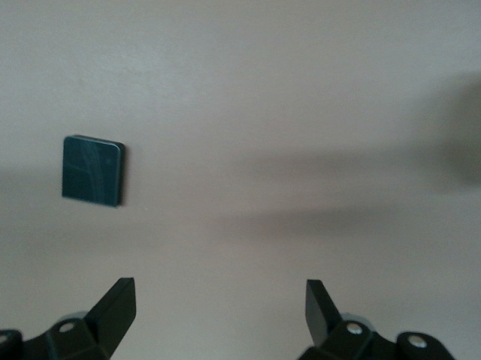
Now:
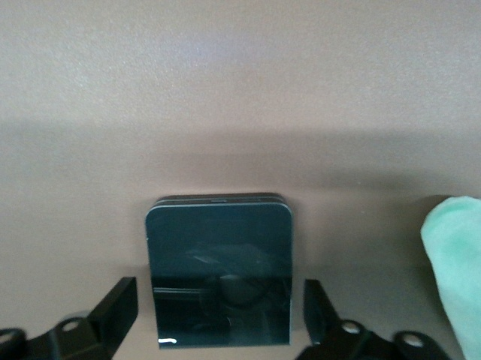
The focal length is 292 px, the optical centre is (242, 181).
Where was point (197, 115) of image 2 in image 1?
[400, 51]
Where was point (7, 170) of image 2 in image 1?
[314, 83]
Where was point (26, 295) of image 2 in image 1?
[317, 143]
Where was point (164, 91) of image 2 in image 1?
[386, 41]
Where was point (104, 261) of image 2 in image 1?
[354, 123]
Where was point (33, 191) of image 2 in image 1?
[325, 92]
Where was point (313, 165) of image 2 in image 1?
[451, 68]
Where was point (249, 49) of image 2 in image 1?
[424, 19]
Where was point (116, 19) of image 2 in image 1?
[367, 12]
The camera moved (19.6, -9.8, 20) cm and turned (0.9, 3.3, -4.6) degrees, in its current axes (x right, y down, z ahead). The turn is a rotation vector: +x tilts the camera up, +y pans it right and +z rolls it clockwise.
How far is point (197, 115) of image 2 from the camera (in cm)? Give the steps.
Same point in image 1: (400, 51)
Lens distortion: small
With the camera's turn undone = (400, 51) rotated by (-0.9, -3.3, 4.6) degrees = (387, 72)
Disparity in x = 387 - 197 = 190 px
Pixels from centre = 387 - 242 = 145 px
Depth = (focal length × move right - pixels from centre × move ahead) / disparity = (292 × 19.6 - 145 × 20) / 190 = (5723.2 - 2900) / 190 = 2823.2 / 190 = 14.9 cm
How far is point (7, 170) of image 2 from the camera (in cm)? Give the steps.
Same point in image 1: (314, 83)
Lens distortion: small
With the camera's turn undone = (314, 83) rotated by (-0.9, -3.3, 4.6) degrees = (303, 95)
Disparity in x = 303 - 7 = 296 px
Pixels from centre = 303 - 242 = 61 px
Depth = (focal length × move right - pixels from centre × move ahead) / disparity = (292 × 19.6 - 61 × 20) / 296 = (5723.2 - 1220) / 296 = 4503.2 / 296 = 15.2 cm
